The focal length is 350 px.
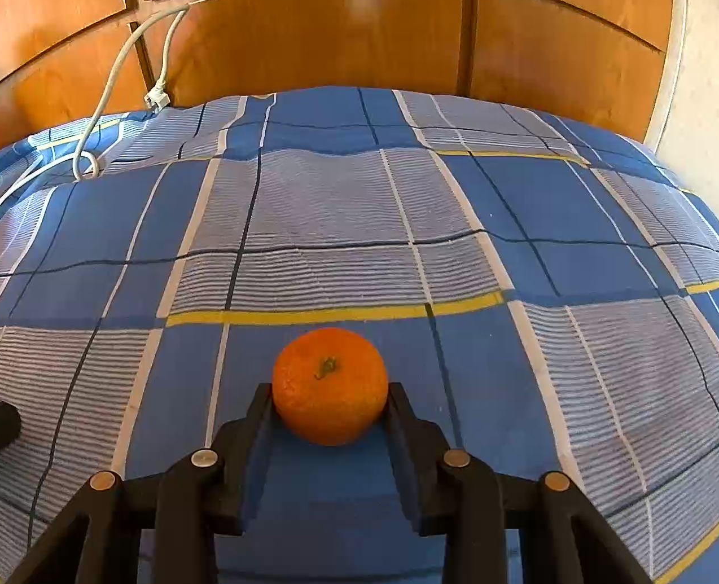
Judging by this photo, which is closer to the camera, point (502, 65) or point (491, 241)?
point (491, 241)

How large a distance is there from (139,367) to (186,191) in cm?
14.2

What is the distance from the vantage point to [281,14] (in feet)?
0.946

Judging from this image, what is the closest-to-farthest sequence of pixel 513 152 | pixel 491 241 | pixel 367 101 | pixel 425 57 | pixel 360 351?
pixel 360 351, pixel 491 241, pixel 513 152, pixel 367 101, pixel 425 57

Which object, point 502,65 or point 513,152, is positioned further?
point 502,65

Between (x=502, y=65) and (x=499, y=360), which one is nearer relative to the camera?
(x=499, y=360)

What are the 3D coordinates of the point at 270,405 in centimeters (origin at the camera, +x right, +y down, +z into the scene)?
(-2.8, 3.6, 10.4)

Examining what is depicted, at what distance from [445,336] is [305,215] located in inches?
4.37

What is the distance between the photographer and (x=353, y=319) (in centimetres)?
15.5

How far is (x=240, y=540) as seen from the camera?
0.087 m

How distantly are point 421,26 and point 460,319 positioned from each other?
1.184 ft

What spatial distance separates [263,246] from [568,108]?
48.2 cm

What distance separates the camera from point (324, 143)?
262 millimetres

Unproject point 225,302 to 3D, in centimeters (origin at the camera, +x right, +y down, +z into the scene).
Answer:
(-6.5, 0.5, 16.0)

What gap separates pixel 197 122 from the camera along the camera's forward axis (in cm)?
30.1

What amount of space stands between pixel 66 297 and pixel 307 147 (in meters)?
0.207

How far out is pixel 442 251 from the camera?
0.598ft

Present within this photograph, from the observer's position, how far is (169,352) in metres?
0.139

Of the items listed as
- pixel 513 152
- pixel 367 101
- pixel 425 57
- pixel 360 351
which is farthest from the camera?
pixel 425 57

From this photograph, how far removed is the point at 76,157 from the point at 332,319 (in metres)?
0.264

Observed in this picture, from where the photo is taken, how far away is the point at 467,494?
0.064 metres

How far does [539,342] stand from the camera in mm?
143

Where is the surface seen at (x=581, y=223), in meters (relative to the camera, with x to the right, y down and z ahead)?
(0.159, -0.049, 0.208)
